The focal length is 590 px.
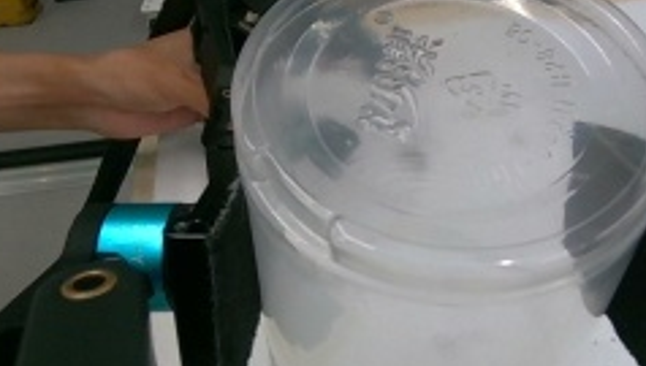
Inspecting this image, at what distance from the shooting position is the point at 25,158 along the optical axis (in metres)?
1.454

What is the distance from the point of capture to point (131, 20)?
6.556 feet

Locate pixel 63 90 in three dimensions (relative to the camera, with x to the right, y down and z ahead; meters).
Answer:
(-0.154, -0.056, 0.358)

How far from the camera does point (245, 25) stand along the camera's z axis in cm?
32.5

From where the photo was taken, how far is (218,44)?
1.033 feet

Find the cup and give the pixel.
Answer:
(451, 226)

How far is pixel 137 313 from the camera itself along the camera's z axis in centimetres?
6.7

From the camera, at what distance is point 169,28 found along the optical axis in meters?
0.361

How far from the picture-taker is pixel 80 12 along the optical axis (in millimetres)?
2088

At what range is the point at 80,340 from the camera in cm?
6.3

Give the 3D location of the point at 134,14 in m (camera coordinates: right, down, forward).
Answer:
(-0.644, -0.581, 2.034)

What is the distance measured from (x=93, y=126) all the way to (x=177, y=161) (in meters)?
0.057

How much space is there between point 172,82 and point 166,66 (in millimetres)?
10
